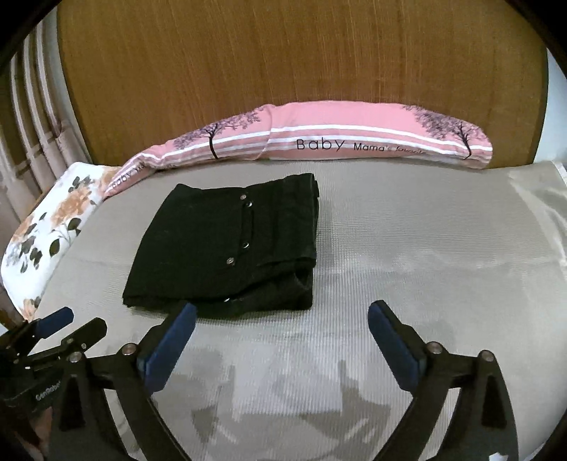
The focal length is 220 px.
Relative to the camera, the long pink pillow near <354, 142> sits at a depth of 0.389 m.
Measured from the camera, pixel <173, 279> is 0.238 m away.
The camera sees pixel <417, 158> at a depth of 0.400 m.
From pixel <232, 166> to the long pink pillow near <354, 142> it is 0.270 m.
Taking depth into account, pixel <148, 367> and pixel <273, 151> are 0.442 m apart.
The picture puts pixel <273, 151> at a depth of 0.434 m.
Looking through the camera, pixel <157, 140> is about 0.669 m away.
